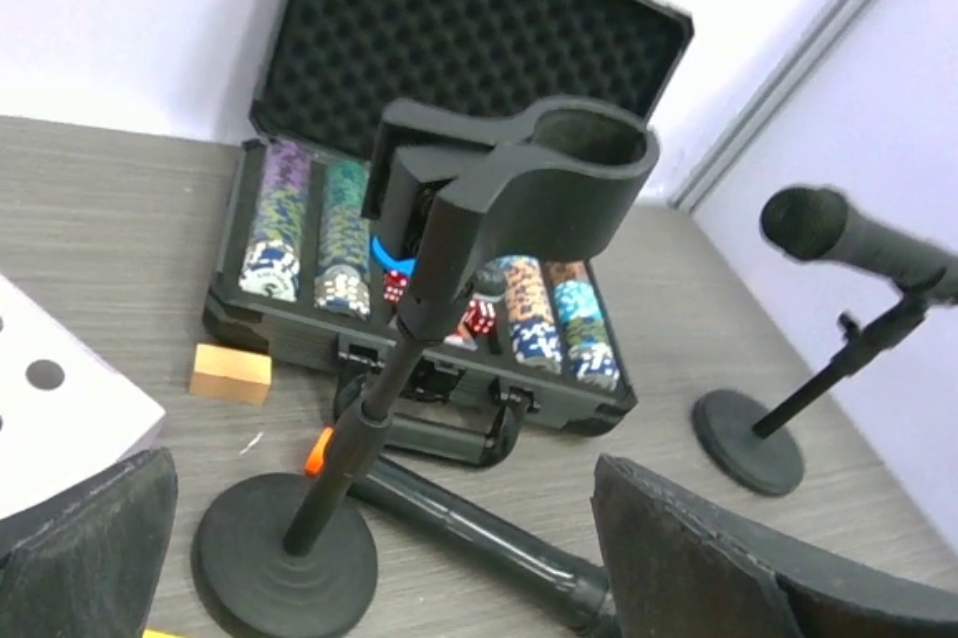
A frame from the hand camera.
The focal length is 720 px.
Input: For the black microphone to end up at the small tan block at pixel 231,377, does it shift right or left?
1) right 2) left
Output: 2
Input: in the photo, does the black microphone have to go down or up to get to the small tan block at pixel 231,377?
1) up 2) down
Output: 2
